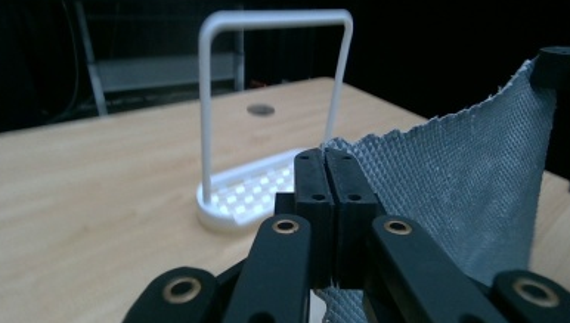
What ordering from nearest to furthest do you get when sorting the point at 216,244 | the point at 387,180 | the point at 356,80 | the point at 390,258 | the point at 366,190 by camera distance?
the point at 390,258 → the point at 366,190 → the point at 387,180 → the point at 216,244 → the point at 356,80

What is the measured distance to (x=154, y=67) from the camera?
1.626 m

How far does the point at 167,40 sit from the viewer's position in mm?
1908

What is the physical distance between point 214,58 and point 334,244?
6.058 ft

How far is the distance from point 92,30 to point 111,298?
1.796m

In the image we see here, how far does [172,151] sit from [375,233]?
1.308 feet

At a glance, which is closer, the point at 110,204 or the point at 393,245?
the point at 393,245

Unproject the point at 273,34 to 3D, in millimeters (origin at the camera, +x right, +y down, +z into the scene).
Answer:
(-80, -938, 2356)

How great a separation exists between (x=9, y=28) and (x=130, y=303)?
4.681ft

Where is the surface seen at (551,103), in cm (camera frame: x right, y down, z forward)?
(17.6, -3.8, 20.6)

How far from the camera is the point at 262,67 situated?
2.427m

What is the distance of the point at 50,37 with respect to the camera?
1611mm

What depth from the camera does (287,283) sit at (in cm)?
5.6

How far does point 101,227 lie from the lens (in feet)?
1.000

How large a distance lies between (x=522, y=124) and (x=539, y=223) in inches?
9.87

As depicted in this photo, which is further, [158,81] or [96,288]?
[158,81]

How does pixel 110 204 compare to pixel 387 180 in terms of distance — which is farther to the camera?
pixel 110 204

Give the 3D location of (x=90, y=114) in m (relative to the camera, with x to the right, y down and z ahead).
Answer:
(-1.108, -0.271, 1.840)

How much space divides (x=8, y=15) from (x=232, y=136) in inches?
49.74

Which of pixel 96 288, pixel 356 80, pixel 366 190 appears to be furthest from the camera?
pixel 356 80

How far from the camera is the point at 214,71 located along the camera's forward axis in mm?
1824

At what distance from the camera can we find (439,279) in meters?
0.056

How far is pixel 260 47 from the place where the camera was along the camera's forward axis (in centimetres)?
234.0
